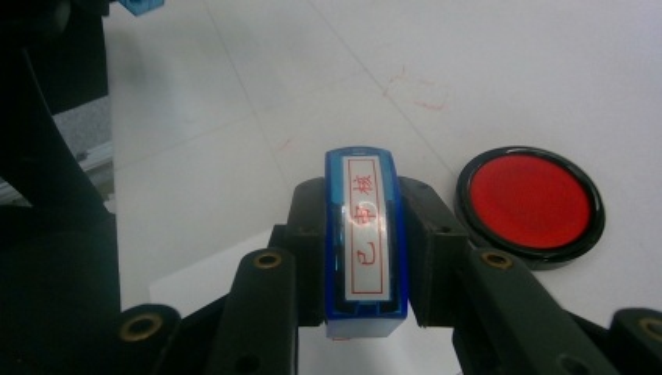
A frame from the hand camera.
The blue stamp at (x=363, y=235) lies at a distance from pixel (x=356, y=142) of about 144 millimeters.
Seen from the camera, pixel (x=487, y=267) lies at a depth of 67 millimeters.
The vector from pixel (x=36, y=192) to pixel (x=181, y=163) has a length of 263 millimeters.
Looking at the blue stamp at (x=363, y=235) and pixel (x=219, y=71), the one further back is pixel (x=219, y=71).
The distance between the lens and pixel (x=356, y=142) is 224 millimeters.
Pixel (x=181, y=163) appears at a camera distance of 234 millimeters.
